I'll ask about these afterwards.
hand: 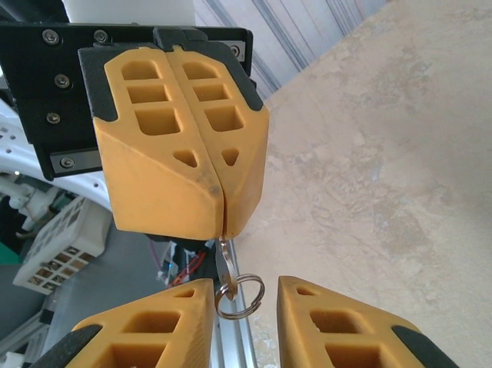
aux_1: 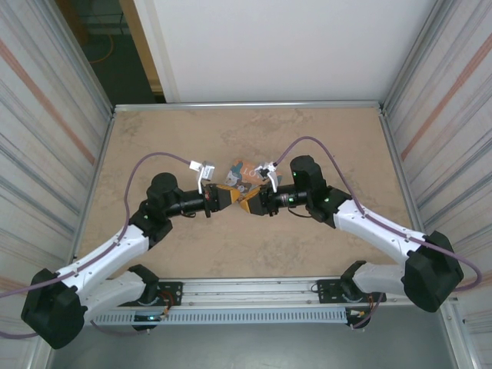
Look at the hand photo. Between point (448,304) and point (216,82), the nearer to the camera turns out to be point (216,82).
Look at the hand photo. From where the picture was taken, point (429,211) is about 30 cm away.
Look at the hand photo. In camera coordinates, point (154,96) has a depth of 9 cm.
